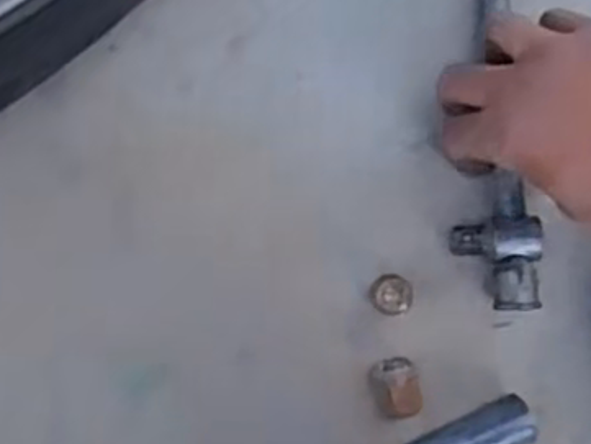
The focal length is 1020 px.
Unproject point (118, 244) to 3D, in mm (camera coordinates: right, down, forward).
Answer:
(-98, 13, 560)

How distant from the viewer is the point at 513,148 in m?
0.475

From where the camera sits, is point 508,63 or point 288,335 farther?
point 288,335

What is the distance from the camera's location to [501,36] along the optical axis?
0.502 m

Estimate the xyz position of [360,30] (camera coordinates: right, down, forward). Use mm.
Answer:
(35, -105, 571)

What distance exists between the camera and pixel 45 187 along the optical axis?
0.558 m

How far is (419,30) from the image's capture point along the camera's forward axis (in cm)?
56.8

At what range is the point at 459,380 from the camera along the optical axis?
0.556 meters

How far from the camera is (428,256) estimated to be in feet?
1.837

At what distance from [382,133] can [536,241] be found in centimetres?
9.8

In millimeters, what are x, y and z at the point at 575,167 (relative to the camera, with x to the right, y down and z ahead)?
(118, -23, 459)

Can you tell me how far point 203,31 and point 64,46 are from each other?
0.353ft

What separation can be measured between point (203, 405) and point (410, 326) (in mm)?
118

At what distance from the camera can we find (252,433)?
557 millimetres

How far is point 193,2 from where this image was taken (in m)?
0.563

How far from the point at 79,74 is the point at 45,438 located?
0.663 feet

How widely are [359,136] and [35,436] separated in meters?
0.243

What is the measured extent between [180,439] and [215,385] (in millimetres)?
35

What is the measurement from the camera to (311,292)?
1.844 feet
